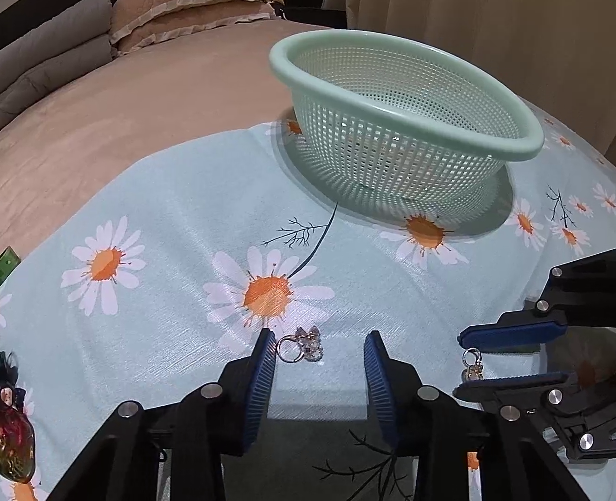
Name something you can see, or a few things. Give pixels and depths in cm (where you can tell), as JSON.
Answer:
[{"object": "daisy cloth", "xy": [171, 226], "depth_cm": 15.2}, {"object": "crystal ring", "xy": [302, 350]}]

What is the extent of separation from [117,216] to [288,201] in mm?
112

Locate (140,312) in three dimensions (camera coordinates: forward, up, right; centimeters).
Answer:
(11.8, -2.8, -8.0)

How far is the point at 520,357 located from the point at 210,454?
0.155 meters

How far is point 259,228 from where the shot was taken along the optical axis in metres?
0.156

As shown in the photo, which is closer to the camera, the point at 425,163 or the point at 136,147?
the point at 425,163

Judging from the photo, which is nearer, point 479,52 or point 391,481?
point 391,481

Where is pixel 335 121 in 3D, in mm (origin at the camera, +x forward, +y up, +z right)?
(147, 71, 14)

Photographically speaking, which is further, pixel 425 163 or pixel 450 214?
pixel 450 214

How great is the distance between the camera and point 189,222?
15.4 centimetres

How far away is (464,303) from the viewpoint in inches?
5.41

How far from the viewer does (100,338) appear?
4.18 inches

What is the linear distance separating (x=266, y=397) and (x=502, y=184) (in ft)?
0.809

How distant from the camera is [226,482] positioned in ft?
0.256

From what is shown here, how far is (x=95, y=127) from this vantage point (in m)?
0.254

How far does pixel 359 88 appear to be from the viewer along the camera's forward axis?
0.856 feet

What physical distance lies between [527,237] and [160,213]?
0.852ft

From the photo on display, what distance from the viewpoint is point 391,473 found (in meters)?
0.084
